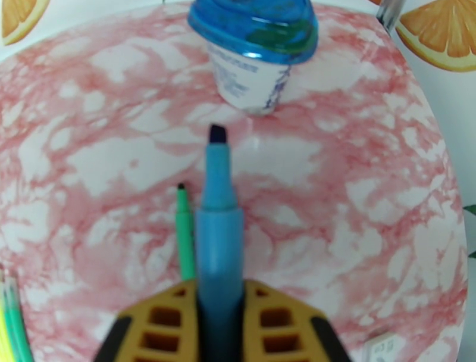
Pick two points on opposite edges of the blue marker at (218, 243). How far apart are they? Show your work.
Actual size ≈ 1.4 cm
Endpoints: (196, 243), (243, 243)
Apparent size = 243 − 196 = 47 px
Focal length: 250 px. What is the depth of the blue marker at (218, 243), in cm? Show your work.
Depth = focal length × actual size / apparent size = 250 × 1.4 / 47 = 7.4 cm
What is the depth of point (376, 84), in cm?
25.2
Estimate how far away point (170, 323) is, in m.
0.071
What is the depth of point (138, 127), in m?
0.227
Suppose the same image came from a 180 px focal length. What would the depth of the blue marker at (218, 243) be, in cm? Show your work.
Depth = focal length × actual size / apparent size = 180 × 1.4 / 47 = 5.4 cm
